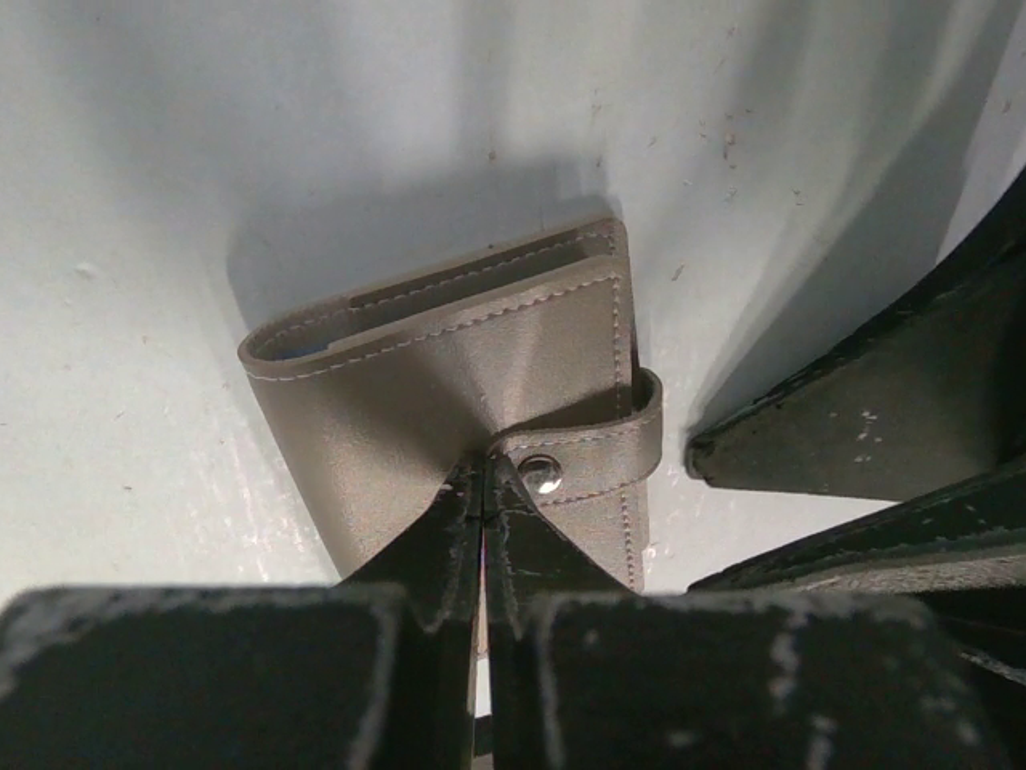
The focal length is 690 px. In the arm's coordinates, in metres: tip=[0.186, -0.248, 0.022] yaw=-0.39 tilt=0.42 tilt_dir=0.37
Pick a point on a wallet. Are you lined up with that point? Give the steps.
Wallet: at (465, 360)
Where the gripper would land: (464, 432)
Gap right in the picture ≈ -0.004 m
Gap up in the picture ≈ 0.031 m
Picture right, in the arm's axes = (cos(yaw), sin(yaw)) = (cos(-0.39), sin(-0.39)) = (0.925, -0.380)
Picture up, in the arm's axes = (-sin(yaw), cos(yaw)) = (0.380, 0.925)
Move = gap right × picture right + gap up × picture up = -0.004 × (0.925, -0.380) + 0.031 × (0.380, 0.925) = (0.008, 0.030) m
New position = tip + move = (0.186, -0.248) + (0.008, 0.030) = (0.194, -0.218) m
Distance to move = √(0.008² + 0.030²) = 0.031 m
Lined up (within 0.02 m)? 0.031 ≥ 0.02, so no
